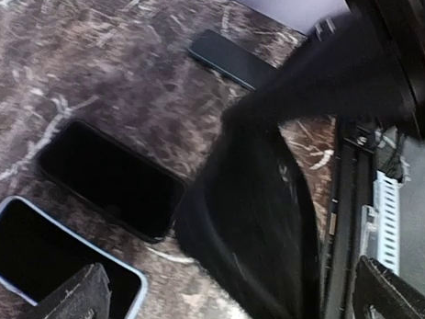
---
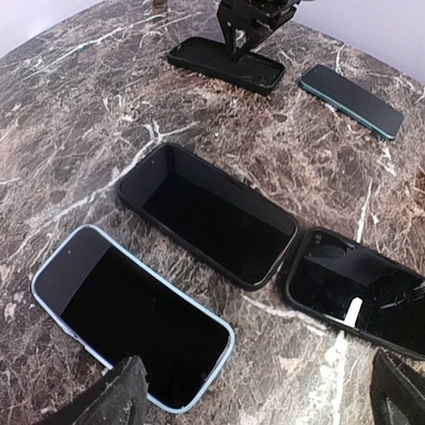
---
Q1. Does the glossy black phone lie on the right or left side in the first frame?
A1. left

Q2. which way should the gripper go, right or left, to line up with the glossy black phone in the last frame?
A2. right

